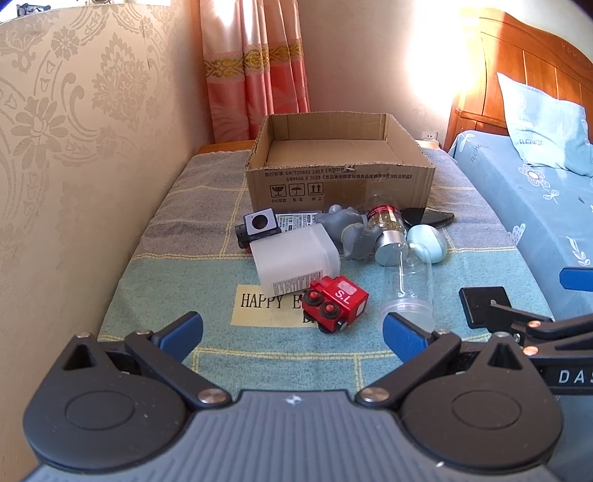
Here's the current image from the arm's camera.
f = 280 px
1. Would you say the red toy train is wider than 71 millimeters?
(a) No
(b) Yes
(a)
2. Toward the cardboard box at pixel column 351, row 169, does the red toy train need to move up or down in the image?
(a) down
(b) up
(b)
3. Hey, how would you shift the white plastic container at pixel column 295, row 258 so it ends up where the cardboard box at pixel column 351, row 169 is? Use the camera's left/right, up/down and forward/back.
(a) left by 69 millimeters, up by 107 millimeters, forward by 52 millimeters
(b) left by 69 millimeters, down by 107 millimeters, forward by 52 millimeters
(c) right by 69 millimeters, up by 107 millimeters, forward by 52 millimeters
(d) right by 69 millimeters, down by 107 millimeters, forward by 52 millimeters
(c)
